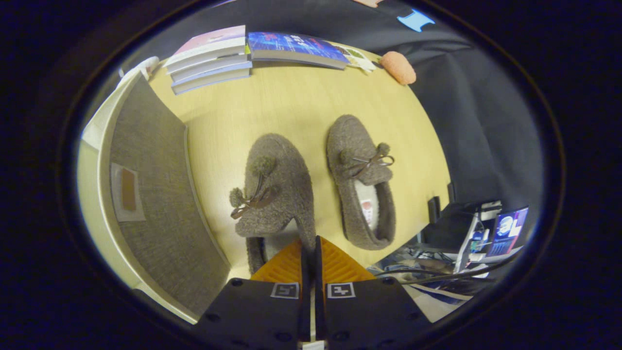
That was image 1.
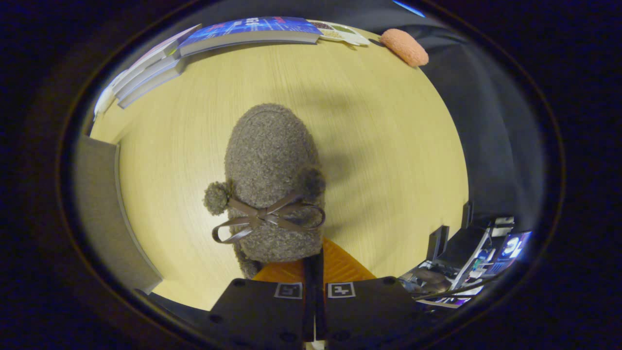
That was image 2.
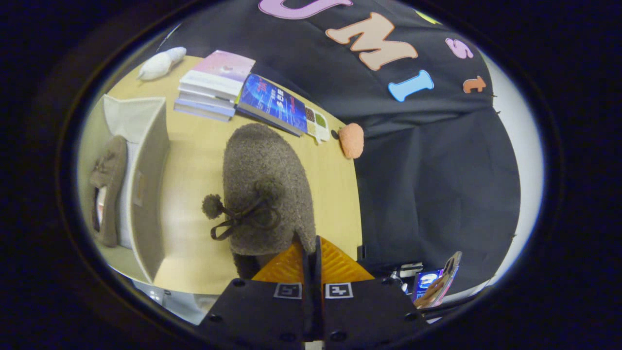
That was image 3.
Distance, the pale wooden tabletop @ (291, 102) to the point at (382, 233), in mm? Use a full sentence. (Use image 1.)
The distance separating the pale wooden tabletop @ (291, 102) and the point at (382, 233) is roughly 298 millimeters.
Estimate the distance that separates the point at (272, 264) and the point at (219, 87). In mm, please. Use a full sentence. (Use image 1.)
The 3D distance between the point at (272, 264) and the point at (219, 87) comes to 338 millimeters.
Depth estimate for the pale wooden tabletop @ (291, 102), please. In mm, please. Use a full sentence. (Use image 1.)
The pale wooden tabletop @ (291, 102) lies at roughly 263 millimeters from the camera.
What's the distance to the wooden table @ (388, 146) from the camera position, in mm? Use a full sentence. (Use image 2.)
The wooden table @ (388, 146) is at a depth of 204 millimeters.
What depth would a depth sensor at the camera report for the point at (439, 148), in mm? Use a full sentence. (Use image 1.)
The camera sees the point at (439, 148) at a depth of 428 millimeters.
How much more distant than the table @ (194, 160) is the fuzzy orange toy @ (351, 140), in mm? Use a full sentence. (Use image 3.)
Subtracting the depth of the table @ (194, 160) from that of the fuzzy orange toy @ (351, 140) gives 419 millimeters.
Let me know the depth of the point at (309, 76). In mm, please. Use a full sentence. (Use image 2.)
Relative to the camera, the point at (309, 76) sits at a depth of 187 millimeters.
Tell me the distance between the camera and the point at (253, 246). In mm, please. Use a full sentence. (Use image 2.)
The range from the camera to the point at (253, 246) is 86 millimeters.
